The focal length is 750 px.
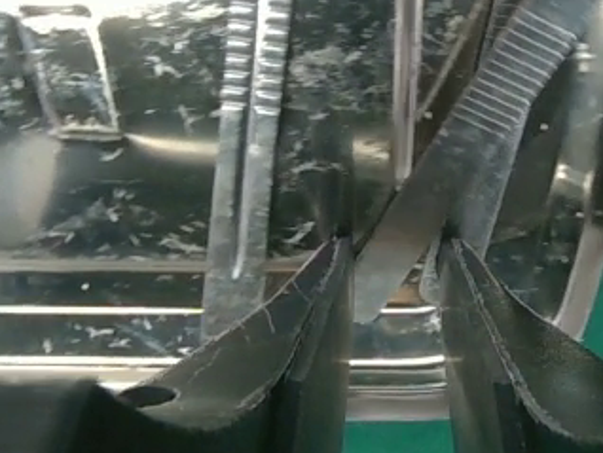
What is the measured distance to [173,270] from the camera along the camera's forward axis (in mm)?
156

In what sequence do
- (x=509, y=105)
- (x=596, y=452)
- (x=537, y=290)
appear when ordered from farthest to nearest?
(x=537, y=290) → (x=509, y=105) → (x=596, y=452)

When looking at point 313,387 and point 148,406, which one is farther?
point 313,387

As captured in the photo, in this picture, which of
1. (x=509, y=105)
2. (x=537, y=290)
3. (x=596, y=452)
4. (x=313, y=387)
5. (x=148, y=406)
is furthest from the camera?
(x=537, y=290)

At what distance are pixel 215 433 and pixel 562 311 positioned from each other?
117mm

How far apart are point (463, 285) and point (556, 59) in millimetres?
39

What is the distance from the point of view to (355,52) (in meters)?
0.12

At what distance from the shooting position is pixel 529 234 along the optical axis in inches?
5.44

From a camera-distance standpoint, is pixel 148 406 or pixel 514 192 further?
pixel 514 192

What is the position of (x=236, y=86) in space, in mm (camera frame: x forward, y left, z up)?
(126, 11, 23)

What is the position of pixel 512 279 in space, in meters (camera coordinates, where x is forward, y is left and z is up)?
(0.146, -0.042, -0.011)

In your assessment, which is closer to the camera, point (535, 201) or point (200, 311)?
point (535, 201)

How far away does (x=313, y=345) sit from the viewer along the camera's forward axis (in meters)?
0.10

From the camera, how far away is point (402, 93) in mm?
123

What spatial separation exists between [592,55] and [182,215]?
3.15 inches

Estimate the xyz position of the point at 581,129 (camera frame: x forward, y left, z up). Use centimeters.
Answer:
(12.2, -4.8, 1.6)

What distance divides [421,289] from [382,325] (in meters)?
0.01

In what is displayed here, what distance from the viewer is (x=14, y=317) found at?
0.560 feet

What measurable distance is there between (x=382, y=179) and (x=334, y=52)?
1.06 inches

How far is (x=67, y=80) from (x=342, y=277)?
0.06 m

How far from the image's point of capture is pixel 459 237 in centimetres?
14.0

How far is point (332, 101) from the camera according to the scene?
0.413 ft

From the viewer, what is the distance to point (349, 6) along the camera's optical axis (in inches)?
4.48
